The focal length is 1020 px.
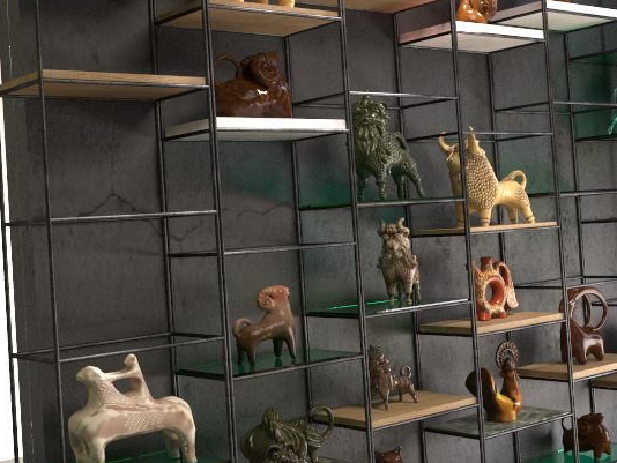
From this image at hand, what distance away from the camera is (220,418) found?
304 cm

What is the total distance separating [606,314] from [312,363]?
5.12 ft

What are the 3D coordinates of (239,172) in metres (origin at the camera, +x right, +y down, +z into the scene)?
(-0.21, -0.18, 3.12)

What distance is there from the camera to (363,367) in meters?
3.05

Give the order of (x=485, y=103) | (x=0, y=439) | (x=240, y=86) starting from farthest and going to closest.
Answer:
(x=485, y=103) > (x=240, y=86) > (x=0, y=439)

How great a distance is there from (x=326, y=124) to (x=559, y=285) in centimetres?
157

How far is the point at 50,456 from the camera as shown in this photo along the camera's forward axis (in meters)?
2.68

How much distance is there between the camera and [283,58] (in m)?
3.25

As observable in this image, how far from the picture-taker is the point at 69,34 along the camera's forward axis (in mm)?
2760

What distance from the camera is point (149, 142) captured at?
291 cm

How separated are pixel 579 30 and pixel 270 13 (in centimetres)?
178

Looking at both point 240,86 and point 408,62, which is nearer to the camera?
point 240,86

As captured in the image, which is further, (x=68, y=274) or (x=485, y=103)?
(x=485, y=103)

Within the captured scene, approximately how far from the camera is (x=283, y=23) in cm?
304

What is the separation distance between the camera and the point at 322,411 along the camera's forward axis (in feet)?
10.8

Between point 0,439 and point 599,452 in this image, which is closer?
point 0,439

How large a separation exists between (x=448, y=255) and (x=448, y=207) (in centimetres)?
18

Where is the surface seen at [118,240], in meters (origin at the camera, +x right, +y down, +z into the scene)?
(-0.53, 0.03, 2.84)

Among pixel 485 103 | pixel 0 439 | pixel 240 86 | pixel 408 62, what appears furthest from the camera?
pixel 485 103

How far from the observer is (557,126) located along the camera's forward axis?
4159 millimetres

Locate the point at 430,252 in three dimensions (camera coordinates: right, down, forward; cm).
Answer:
(43, 7, 365)

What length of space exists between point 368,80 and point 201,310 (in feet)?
3.37

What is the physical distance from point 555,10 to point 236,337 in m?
1.77
